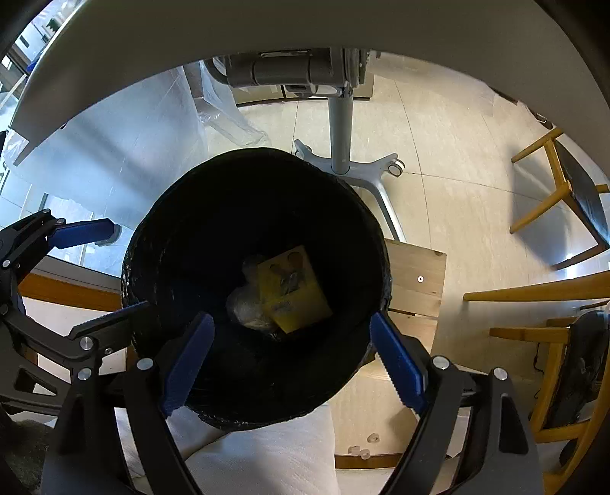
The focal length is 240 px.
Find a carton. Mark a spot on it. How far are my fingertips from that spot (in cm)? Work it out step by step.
Where the fingertips would meet: pixel (296, 321), depth ≈ 12.9 cm
Carton: pixel (294, 293), depth ≈ 28.0 cm
Forward = object depth - fingertip depth = 28.0 - 12.9 = 15.1 cm
Right of the fingertips ≈ -0.1 cm
Down from the fingertips ≈ 0.8 cm
Distance = √(forward² + right² + down²) = √(15.1² + (-0.1)² + 0.8²) = 15.1 cm
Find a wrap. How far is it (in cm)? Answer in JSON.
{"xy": [246, 308], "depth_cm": 32.6}
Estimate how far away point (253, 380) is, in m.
0.215
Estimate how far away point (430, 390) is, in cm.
6.2
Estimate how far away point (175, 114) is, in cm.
45.3
